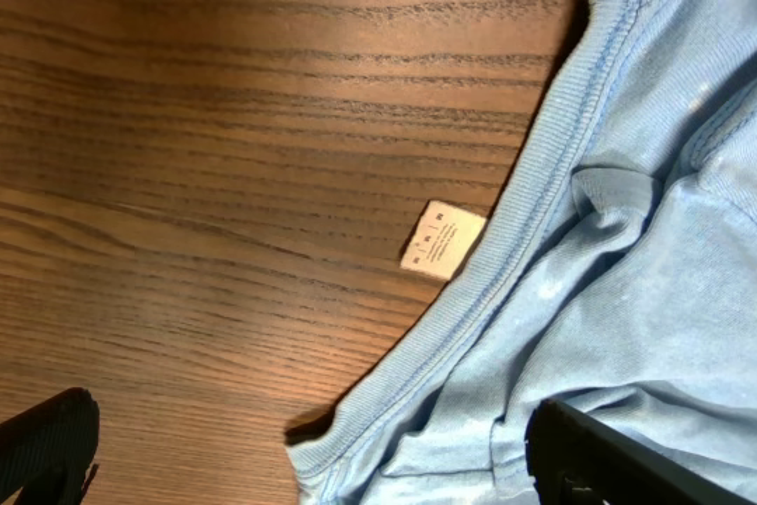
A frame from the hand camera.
<question>Look at the white label: is the blue fabric at <596, 314> to its left or its right in the photo?</question>
<answer>right</answer>
<question>vertically in the picture, does the white label go down or up to reach the blue fabric at <596, 314>?</question>
<answer>down</answer>
